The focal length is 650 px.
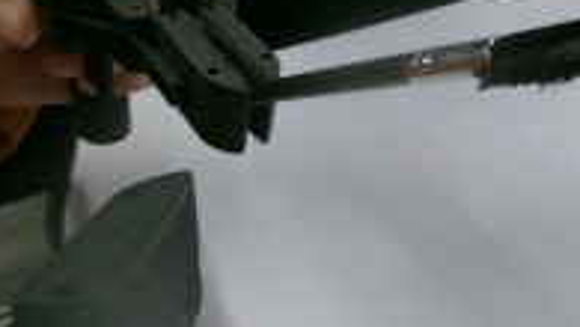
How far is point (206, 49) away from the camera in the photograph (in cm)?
18.5

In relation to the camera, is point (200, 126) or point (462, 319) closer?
point (200, 126)

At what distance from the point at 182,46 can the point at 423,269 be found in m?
0.160

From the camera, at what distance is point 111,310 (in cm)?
7.3

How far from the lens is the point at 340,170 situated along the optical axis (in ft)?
1.207

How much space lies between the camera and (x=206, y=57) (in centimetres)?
18.0

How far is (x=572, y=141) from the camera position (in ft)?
1.126

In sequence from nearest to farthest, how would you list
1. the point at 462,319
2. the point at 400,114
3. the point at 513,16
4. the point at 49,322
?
the point at 49,322, the point at 462,319, the point at 400,114, the point at 513,16

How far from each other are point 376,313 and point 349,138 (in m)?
0.149

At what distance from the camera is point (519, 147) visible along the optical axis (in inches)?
13.81

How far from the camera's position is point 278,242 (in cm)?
32.7

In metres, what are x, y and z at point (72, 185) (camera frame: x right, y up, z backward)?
(-0.135, -0.014, -0.422)

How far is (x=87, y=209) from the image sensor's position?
392 millimetres

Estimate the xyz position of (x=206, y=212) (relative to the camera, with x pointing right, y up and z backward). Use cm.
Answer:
(-4.5, -2.7, -36.3)

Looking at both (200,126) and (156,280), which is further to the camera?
(200,126)

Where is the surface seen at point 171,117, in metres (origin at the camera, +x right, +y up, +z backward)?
(-0.083, 0.033, -0.472)

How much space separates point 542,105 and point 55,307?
36.2cm

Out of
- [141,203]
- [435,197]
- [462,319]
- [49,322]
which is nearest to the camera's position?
[49,322]

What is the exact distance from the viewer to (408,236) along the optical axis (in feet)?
1.010

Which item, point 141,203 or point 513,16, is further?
point 513,16

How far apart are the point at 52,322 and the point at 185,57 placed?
0.118m

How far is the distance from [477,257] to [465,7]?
1.023ft

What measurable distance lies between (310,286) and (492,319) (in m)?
0.083
